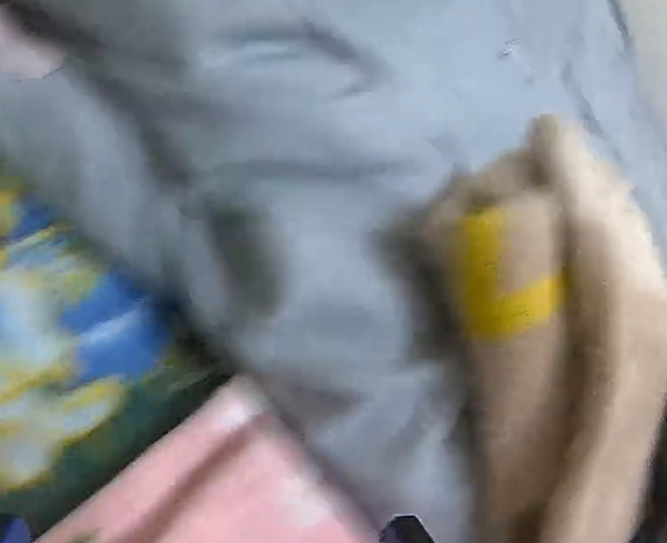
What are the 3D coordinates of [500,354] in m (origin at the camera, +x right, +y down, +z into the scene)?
(0.062, 0.028, 0.190)

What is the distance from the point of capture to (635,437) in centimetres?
20.3

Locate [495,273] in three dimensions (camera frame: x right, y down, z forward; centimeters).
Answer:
(5.8, -0.1, 18.8)

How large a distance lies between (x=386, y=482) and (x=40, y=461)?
0.140 metres

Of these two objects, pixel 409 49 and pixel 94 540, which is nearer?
pixel 94 540

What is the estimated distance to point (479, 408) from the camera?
0.199 m

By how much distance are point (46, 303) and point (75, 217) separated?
1.54 inches

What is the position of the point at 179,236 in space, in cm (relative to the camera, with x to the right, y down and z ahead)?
(-6.0, -1.5, 20.9)

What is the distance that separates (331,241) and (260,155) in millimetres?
41

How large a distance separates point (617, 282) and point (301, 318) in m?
0.125

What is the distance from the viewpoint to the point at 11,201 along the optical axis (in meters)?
0.215

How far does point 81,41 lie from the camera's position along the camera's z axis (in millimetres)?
193

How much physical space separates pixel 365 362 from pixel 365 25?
139 millimetres

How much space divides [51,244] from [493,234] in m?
0.183

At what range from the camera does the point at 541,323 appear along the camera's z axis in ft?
0.620

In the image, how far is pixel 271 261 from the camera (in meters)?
0.200

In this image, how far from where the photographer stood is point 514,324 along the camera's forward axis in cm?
18.8

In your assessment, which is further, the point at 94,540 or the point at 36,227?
the point at 36,227

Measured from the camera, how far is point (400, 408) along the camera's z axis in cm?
20.7

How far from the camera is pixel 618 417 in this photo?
19.3cm
